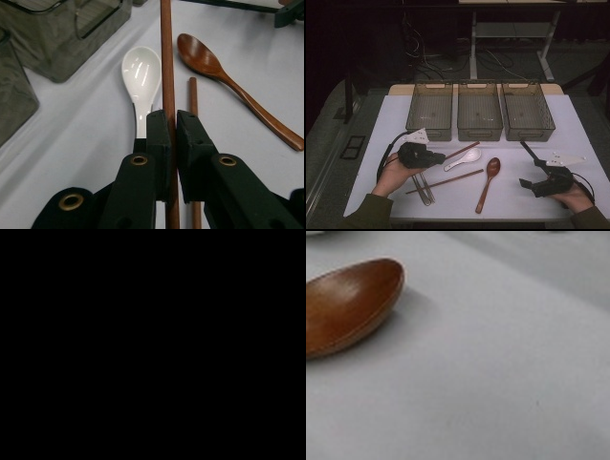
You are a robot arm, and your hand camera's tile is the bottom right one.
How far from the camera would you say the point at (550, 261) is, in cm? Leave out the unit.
20.9
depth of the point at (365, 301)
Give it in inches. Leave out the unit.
6.8
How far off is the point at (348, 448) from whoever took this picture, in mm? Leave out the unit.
145
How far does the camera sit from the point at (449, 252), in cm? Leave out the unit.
21.7
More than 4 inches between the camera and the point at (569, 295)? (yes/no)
yes
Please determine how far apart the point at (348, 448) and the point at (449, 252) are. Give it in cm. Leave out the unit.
10.9
